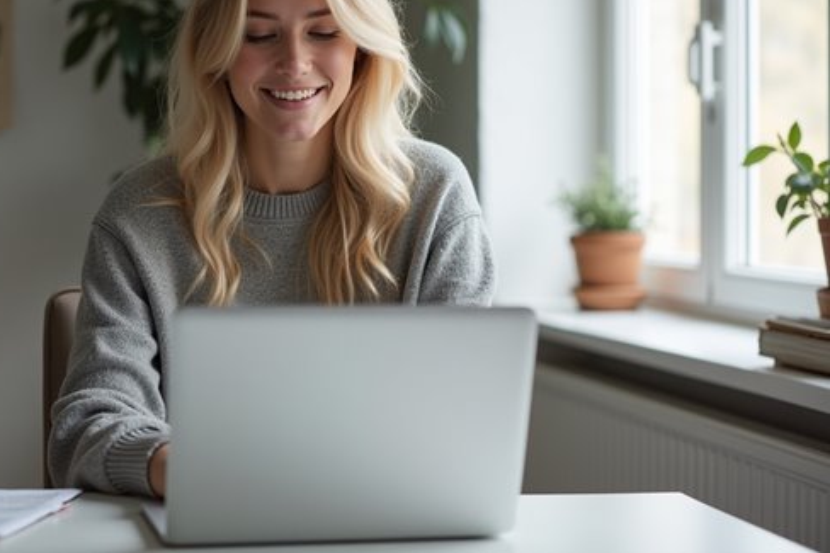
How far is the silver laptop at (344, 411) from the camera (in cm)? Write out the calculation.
Edge pixels: (170, 426), (530, 419)
Physical size ≈ 30.3 cm
Size in the image = √((530 − 170)² + (426 − 419)²) = 360 px
Focal length ≈ 1410 px
Distance = focal length × physical size ÷ size in the image = 1410 × 30.3 ÷ 360 = 118.7 cm
